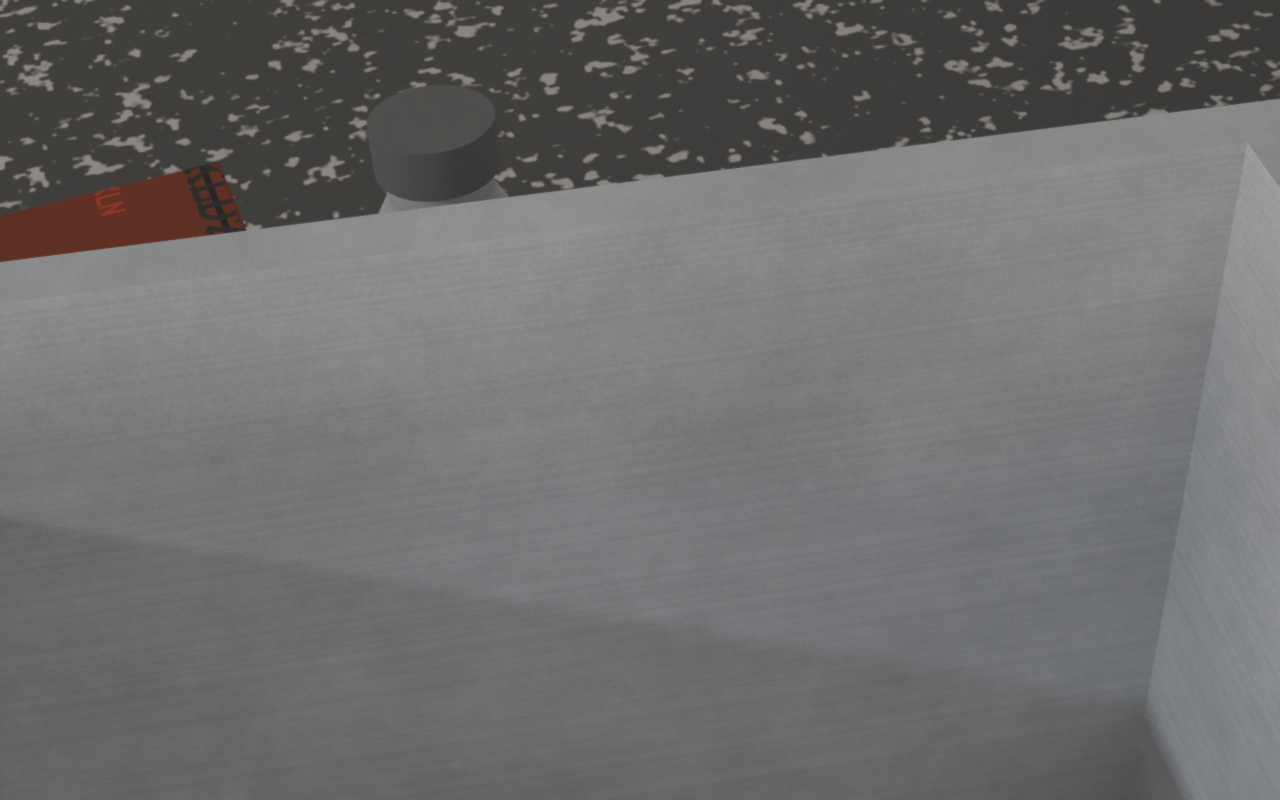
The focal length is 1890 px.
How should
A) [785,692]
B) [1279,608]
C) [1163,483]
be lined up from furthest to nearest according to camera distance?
[785,692] → [1163,483] → [1279,608]

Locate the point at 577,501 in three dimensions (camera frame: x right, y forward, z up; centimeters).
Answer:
(-1.3, 40.7, -2.2)

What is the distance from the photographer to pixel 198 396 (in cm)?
37.4

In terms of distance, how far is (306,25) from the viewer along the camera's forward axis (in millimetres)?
877

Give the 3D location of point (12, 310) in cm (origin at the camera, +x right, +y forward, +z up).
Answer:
(-11.8, 35.5, 1.7)

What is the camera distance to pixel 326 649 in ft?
1.396

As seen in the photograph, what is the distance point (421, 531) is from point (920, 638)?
0.413 ft

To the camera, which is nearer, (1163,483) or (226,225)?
(1163,483)

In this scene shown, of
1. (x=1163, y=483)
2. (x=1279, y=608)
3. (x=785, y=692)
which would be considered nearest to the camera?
(x=1279, y=608)

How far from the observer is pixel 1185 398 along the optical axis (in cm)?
41.3

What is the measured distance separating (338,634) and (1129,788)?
0.717ft

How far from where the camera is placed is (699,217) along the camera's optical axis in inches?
14.33

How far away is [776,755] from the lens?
472 mm

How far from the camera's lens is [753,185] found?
14.54 inches

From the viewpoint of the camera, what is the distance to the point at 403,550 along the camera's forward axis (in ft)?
1.343

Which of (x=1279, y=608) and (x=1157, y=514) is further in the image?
(x=1157, y=514)

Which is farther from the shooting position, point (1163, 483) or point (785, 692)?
point (785, 692)

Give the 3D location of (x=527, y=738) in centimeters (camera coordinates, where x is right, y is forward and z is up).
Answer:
(-2.7, 45.5, -8.1)

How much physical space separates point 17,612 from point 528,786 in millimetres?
132

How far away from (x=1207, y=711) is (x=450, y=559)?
0.178m

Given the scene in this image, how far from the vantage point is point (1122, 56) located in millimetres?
816

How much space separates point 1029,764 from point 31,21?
624 mm

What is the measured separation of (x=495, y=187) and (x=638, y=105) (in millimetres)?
364
